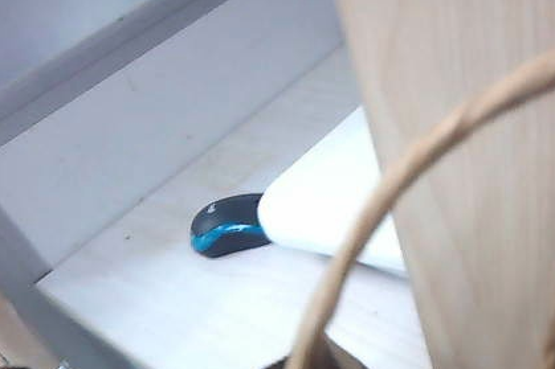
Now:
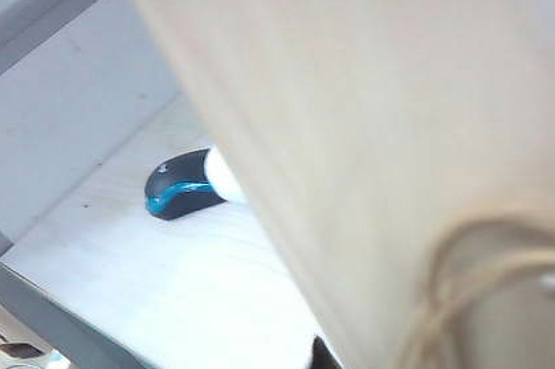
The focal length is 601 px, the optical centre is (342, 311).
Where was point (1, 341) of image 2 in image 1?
[3, 363]
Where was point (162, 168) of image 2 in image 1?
[210, 208]
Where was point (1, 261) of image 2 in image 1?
[39, 284]
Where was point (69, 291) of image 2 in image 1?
[107, 320]
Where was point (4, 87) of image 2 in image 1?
[63, 119]
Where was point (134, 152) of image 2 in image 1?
[177, 190]
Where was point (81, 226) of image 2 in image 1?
[122, 257]
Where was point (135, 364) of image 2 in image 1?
out of view
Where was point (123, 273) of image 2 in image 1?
[164, 306]
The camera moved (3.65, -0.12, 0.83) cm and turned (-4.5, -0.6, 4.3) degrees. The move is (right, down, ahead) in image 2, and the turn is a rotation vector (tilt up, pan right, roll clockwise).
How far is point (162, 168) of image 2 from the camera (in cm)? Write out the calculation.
Same point in image 1: (210, 208)
Lens distortion: small
Corrected for the turn = (210, 208) rotated by (4.5, 0.6, -4.3) degrees = (205, 169)
Parallax in x = 205 - 162 = 43 px
Pixels from centre = 205 - 342 = -137 px
Depth = (focal length * move right - pixels from centre * move ahead) / parallax = (601 * 3.65 - (-137) * 0.83) / 43 = (2193.65 - (-113.71)) / 43 = 2307.36 / 43 = 53.7 cm
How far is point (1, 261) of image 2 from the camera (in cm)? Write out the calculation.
Same point in image 1: (39, 284)
Lens distortion: small
Corrected for the turn = (39, 284) rotated by (4.5, 0.6, -4.3) degrees = (42, 259)
Parallax in x = 42 - 1 = 41 px
Pixels from centre = 42 - 342 = -300 px
Depth = (focal length * move right - pixels from centre * move ahead) / parallax = (601 * 3.65 - (-300) * 0.83) / 41 = (2193.65 - (-249)) / 41 = 2442.65 / 41 = 59.6 cm
